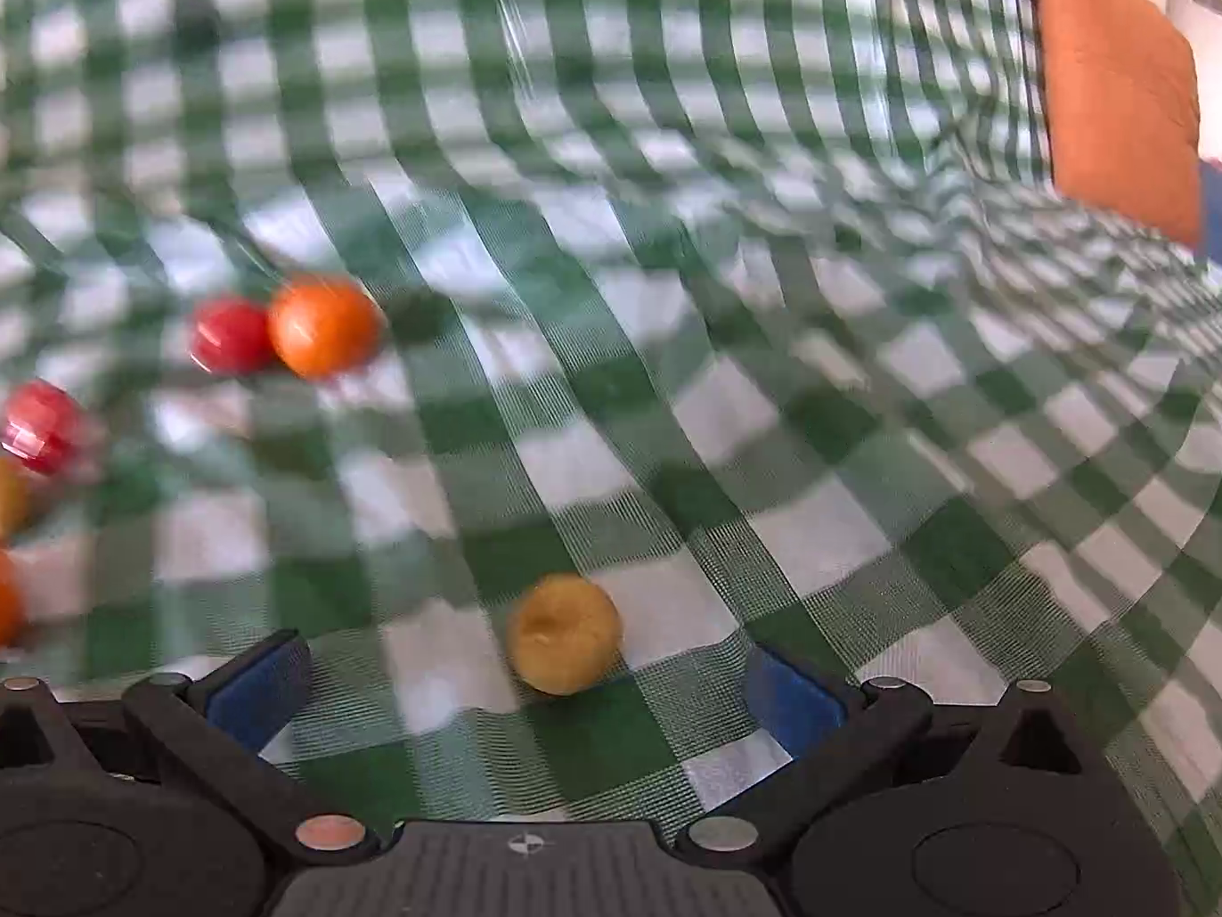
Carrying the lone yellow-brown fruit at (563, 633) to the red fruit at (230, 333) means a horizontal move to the left in the frame.
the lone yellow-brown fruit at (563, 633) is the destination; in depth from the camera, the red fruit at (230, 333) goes closer
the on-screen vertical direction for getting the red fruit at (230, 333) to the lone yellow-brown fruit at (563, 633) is down
